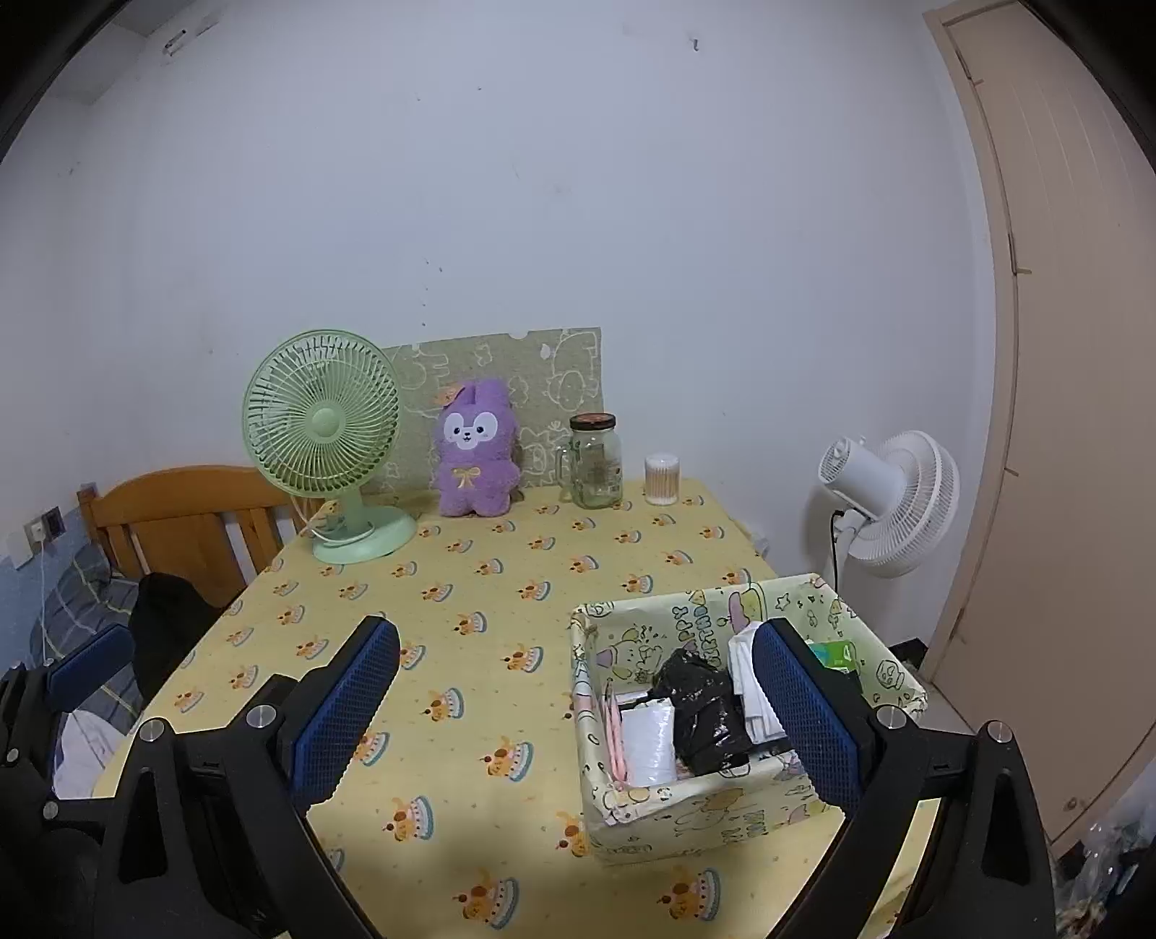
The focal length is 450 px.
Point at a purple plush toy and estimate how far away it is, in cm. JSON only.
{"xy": [477, 452], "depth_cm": 67.8}
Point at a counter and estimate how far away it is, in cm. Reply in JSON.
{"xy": [506, 600], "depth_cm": 48.3}
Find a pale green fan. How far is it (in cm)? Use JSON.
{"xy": [323, 425], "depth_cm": 46.5}
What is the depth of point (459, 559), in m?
0.576
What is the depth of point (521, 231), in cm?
65.0
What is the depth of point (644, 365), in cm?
74.8
